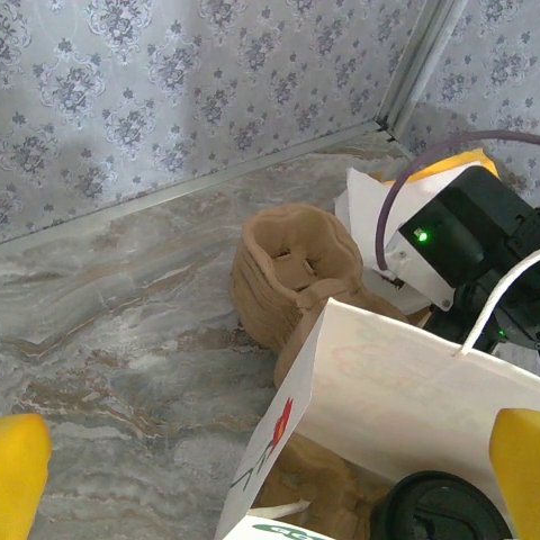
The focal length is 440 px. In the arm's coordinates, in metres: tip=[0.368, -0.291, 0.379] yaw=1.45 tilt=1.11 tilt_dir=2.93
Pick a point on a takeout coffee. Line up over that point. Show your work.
Takeout coffee: pixel (439, 509)
Where the gripper would land: below the picture
Offset right in the picture ≈ 0.155 m
Offset up in the picture ≈ 0.025 m
Picture right, in the arm's axes = (cos(yaw), sin(yaw)) = (cos(1.45), sin(1.45)) = (0.121, 0.993)
Picture up, in the arm's axes = (-sin(yaw), cos(yaw)) = (-0.993, 0.121)
Move = offset right · picture right + offset up · picture up = 0.155 · (0.121, 0.993) + 0.025 · (-0.993, 0.121) = (-0.006, 0.157) m
New position = tip + move = (0.368, -0.291) + (-0.006, 0.157) = (0.362, -0.134) m
Distance to move = √((-0.006)² + 0.157²) = 0.157 m
Lined up before moving (within 0.02 m)? 0.157 ≥ 0.02, so no
